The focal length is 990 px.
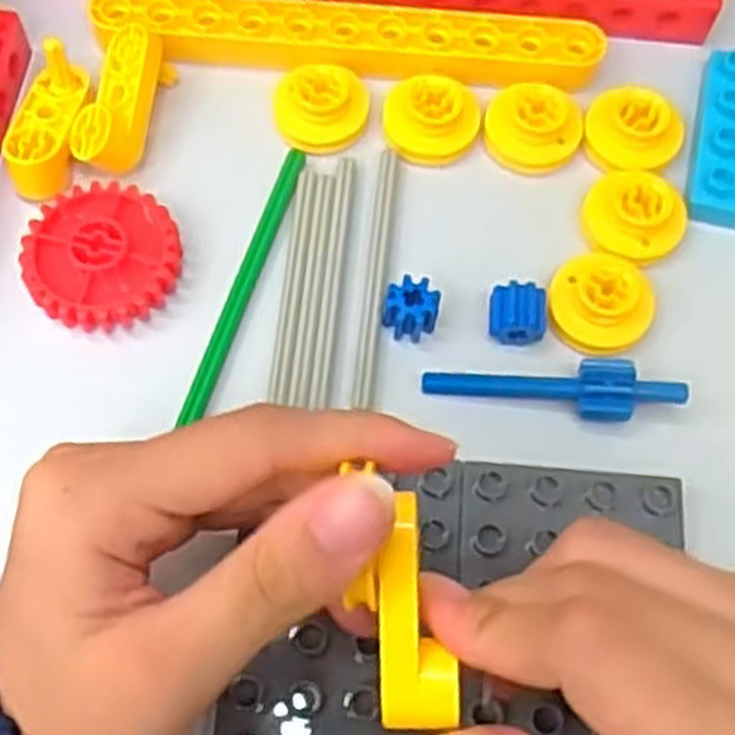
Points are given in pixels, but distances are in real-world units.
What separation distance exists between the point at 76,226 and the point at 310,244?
7.5 centimetres

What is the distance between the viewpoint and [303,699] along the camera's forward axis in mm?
262

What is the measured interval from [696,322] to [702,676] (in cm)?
16.2

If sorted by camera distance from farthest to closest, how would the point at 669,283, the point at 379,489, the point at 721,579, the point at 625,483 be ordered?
1. the point at 669,283
2. the point at 625,483
3. the point at 721,579
4. the point at 379,489

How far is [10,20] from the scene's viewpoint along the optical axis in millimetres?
336

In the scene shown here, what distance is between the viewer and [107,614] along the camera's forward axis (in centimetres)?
20.2

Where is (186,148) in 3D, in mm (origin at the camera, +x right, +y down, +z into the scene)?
(-63, -75, 344)

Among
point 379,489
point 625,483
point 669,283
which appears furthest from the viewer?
point 669,283

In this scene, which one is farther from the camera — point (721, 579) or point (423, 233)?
point (423, 233)

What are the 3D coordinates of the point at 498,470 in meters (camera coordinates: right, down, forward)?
(0.037, 0.030, 0.287)

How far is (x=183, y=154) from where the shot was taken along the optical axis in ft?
1.12

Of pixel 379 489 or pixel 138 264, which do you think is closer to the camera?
pixel 379 489

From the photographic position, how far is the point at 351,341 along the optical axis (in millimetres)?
316

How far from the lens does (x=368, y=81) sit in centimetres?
34.8

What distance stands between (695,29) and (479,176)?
0.309 feet

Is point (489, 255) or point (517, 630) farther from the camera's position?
point (489, 255)

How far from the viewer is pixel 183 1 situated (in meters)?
0.35

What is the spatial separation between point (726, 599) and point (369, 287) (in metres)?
0.16

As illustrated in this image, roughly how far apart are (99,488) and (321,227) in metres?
0.15

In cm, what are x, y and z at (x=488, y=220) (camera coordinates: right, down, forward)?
(4.0, -4.9, 33.6)

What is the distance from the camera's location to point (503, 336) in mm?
311

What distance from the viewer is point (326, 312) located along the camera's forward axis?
1.047 feet

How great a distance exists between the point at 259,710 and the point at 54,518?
9.2 cm
